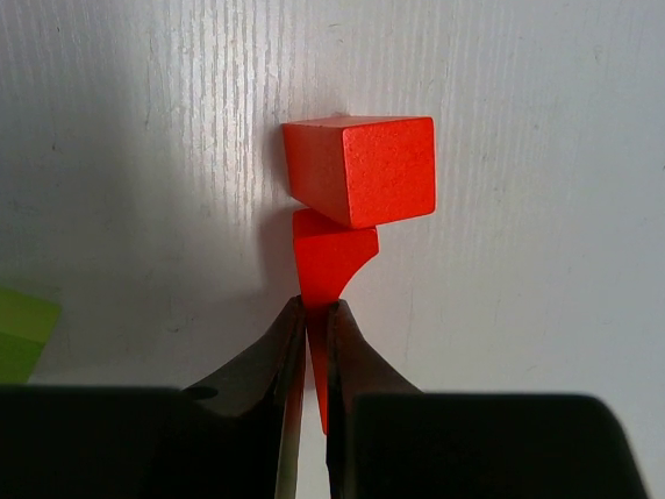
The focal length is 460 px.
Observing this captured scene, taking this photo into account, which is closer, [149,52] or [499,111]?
[149,52]

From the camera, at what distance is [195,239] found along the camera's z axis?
14.6 centimetres

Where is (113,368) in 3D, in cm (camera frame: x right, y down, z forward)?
(-7.1, 3.9, 14.8)

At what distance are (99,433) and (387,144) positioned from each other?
9.0 centimetres

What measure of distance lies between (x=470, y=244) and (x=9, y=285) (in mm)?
161

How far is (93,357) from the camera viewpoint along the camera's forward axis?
14.5 centimetres

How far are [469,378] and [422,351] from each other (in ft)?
0.108

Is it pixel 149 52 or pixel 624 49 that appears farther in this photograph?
pixel 624 49

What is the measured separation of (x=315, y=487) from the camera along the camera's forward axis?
0.193 m

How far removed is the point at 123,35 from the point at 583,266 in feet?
0.693

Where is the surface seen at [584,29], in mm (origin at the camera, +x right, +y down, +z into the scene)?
(101, -88, 180)

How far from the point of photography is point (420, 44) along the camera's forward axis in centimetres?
15.7

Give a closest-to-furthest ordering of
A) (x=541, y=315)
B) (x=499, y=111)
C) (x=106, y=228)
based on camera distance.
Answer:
(x=106, y=228) < (x=499, y=111) < (x=541, y=315)

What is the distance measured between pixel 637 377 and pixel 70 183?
29.9 cm

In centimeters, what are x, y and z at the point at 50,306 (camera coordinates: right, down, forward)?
(-8.3, 1.7, 13.4)

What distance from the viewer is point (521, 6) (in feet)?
0.549

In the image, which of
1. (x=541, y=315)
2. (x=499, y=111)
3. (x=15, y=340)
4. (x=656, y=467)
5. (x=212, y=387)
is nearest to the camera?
(x=212, y=387)

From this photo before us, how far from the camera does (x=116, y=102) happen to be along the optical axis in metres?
0.129

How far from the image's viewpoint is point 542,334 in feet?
0.719

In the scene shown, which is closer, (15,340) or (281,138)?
(15,340)

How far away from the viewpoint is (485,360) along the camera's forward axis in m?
0.210

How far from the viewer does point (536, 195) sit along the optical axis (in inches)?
7.64

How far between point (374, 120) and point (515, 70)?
9.1cm
